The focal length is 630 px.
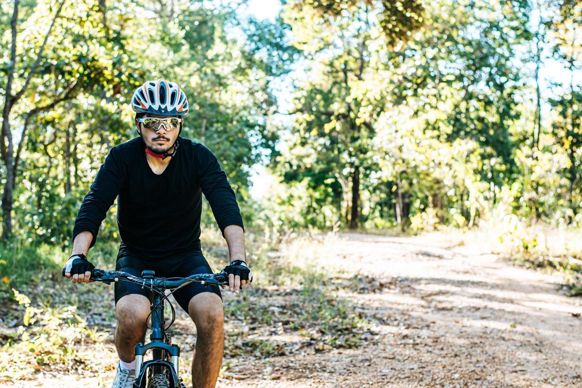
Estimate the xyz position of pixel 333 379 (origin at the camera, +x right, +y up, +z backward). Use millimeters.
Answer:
(392, -1718, -5869)

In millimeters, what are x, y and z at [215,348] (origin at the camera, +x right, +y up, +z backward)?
(-407, -830, -3392)

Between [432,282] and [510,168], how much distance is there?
14392 mm

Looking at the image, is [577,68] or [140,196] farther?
[577,68]

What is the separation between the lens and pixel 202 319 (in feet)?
11.0

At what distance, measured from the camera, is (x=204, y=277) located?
10.4 ft

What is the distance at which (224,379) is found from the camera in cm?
587

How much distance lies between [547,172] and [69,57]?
36.7ft

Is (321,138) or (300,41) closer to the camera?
(300,41)

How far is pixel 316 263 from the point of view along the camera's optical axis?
1170 centimetres

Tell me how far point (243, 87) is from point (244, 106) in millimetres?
724

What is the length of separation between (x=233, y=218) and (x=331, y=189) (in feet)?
88.8

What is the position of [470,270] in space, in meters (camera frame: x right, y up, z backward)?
(3.36, -1.43, -11.89)

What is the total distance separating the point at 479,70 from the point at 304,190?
13.7 metres

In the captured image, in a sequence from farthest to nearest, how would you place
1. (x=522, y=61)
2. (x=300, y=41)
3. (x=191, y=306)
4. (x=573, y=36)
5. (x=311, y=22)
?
1. (x=522, y=61)
2. (x=573, y=36)
3. (x=300, y=41)
4. (x=311, y=22)
5. (x=191, y=306)

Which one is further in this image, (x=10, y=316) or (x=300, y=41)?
(x=300, y=41)

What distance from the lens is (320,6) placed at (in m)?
10.1

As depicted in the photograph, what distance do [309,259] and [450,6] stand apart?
13520 millimetres

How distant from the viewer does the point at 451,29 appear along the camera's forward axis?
21.9 m

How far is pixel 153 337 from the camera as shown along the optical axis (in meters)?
3.26

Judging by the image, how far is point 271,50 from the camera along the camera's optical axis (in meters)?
31.8

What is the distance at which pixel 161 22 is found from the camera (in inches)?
854

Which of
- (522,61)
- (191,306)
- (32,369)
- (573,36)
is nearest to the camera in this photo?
(191,306)
